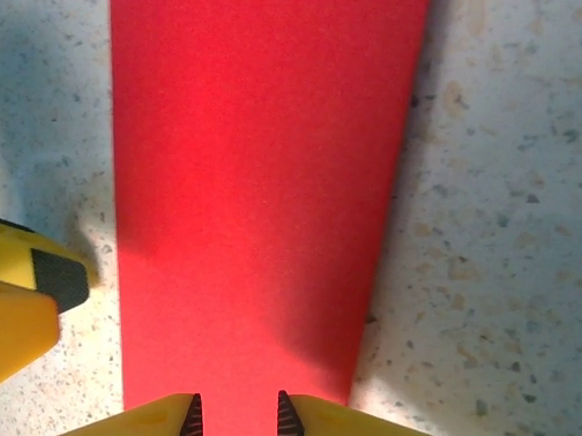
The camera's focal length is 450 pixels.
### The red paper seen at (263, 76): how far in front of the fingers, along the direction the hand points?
1.6 in.

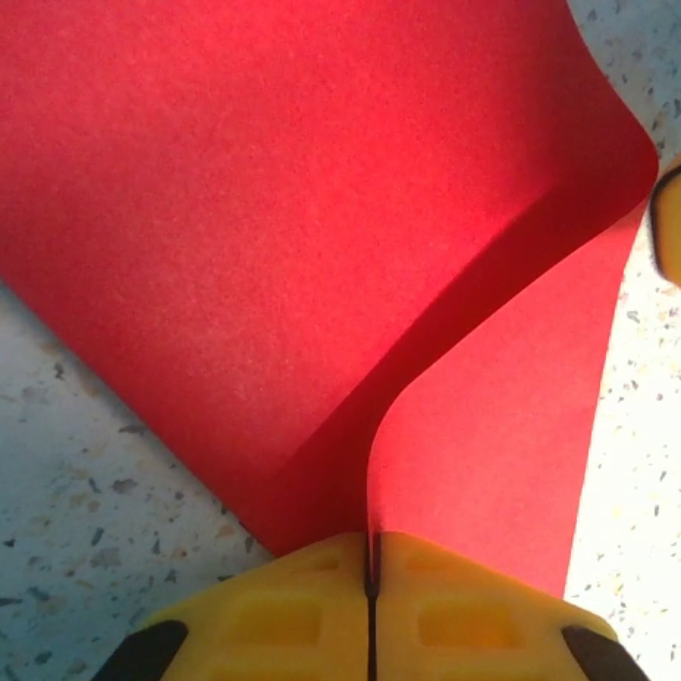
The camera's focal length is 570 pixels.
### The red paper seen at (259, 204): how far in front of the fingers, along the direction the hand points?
0.4 in.

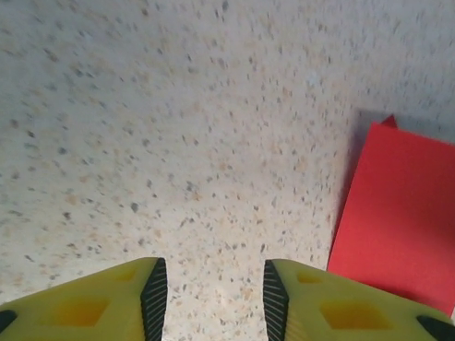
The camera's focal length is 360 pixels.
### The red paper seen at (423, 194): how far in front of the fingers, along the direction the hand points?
4.2 in.

